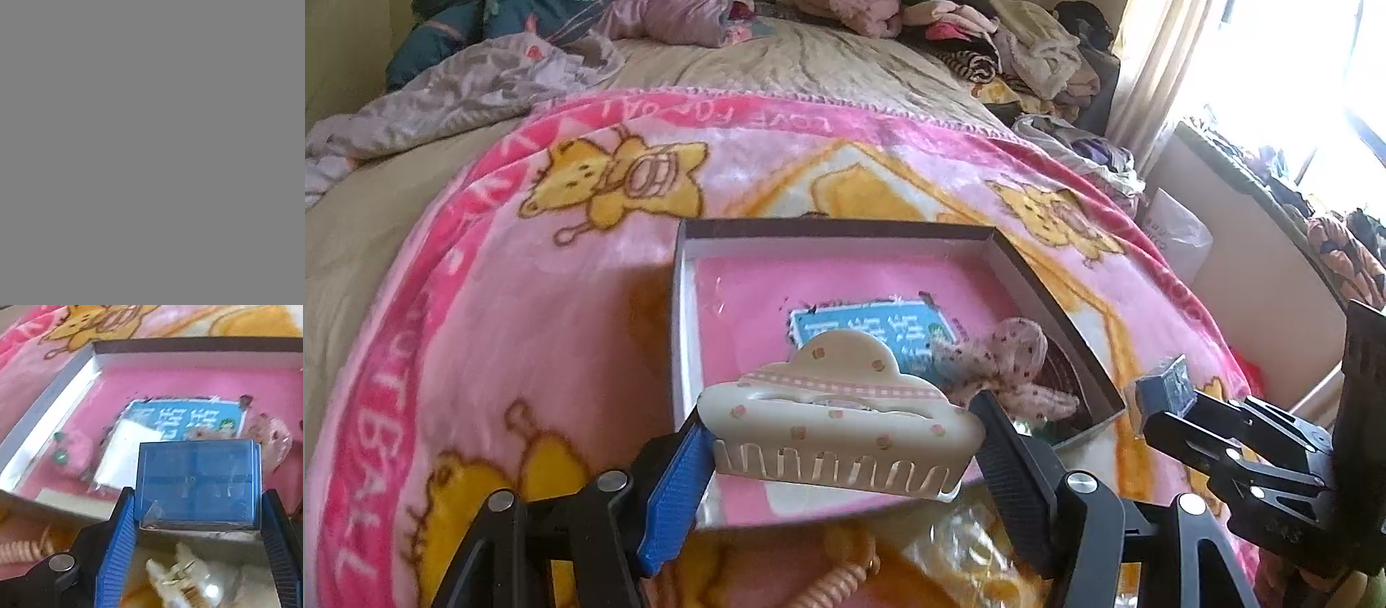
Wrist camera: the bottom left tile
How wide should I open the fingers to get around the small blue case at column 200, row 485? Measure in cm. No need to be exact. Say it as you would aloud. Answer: four centimetres
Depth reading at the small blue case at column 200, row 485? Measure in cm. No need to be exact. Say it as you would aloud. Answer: eleven centimetres
